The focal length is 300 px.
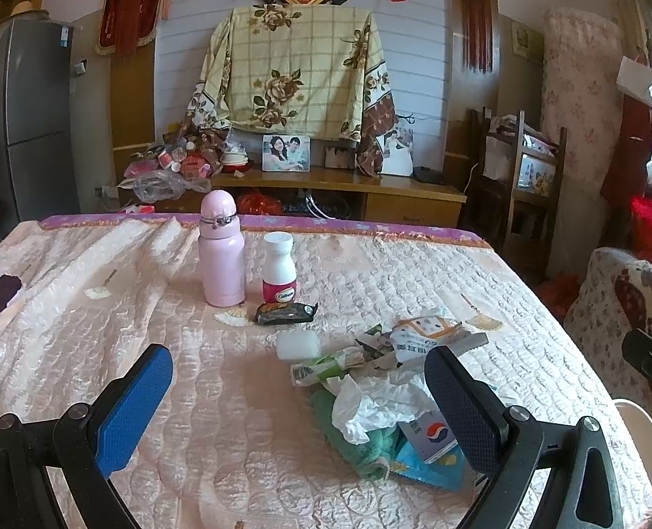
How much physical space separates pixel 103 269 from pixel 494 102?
6.838 ft

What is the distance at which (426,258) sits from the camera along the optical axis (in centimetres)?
62.9

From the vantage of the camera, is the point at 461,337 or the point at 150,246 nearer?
the point at 461,337

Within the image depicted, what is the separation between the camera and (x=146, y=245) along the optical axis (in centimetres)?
56.4

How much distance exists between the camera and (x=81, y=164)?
1493 mm

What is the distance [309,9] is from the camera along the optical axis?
3.743ft

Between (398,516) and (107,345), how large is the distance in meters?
0.391

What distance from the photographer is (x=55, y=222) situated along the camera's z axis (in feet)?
2.241

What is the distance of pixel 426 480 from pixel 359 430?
0.100 m

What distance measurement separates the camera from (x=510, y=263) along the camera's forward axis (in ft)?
4.435

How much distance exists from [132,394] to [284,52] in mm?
1634

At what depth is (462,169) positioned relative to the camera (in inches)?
65.18

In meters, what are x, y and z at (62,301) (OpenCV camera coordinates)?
(-0.437, 0.063, 0.357)

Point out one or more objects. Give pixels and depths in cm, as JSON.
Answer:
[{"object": "bed", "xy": [205, 388], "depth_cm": 29.0}]

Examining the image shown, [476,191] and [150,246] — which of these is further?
[476,191]

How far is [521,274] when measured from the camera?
1375 millimetres

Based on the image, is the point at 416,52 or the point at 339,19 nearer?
the point at 339,19

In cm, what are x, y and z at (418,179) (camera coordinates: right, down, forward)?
(51.9, -46.6, 157.6)
